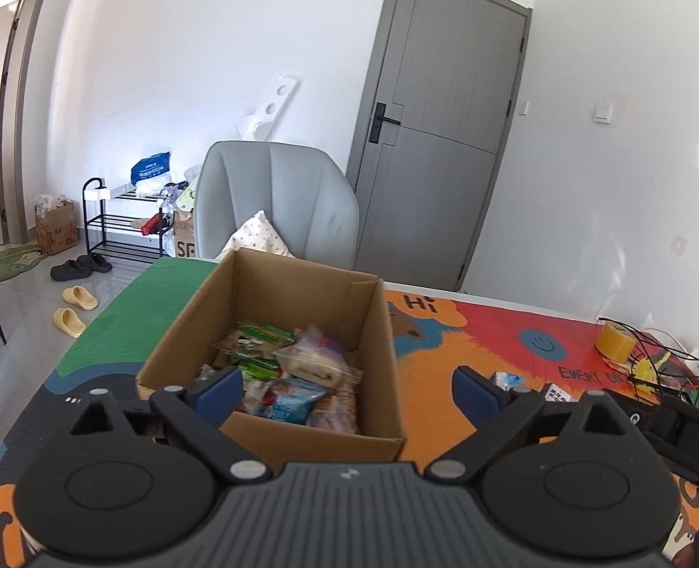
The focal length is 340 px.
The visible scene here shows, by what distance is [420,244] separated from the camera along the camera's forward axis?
2054 millimetres

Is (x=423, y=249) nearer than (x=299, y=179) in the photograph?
No

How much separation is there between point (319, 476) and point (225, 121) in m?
2.00

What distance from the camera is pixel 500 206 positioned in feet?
5.82

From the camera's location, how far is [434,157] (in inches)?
71.44

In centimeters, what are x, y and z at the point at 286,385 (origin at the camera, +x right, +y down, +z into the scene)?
(-4.9, 7.9, 25.8)

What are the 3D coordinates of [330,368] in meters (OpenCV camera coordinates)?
(-0.014, 0.063, 0.247)

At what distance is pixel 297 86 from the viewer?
5.293ft

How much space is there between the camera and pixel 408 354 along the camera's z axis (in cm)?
41.2

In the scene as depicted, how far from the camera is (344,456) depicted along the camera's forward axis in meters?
0.17

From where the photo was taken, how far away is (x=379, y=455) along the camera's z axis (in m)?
0.17

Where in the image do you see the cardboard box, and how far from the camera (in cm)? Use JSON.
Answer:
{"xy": [308, 433], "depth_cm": 16.1}

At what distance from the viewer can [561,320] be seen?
23.35 inches

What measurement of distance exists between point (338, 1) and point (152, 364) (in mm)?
2000

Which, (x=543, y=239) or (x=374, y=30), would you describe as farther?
(x=374, y=30)

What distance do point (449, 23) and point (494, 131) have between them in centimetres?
70.5

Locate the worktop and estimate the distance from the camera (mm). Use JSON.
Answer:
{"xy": [471, 348], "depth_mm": 447}

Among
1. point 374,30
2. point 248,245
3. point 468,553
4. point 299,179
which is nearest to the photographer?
point 468,553

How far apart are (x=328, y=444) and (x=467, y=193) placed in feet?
6.54
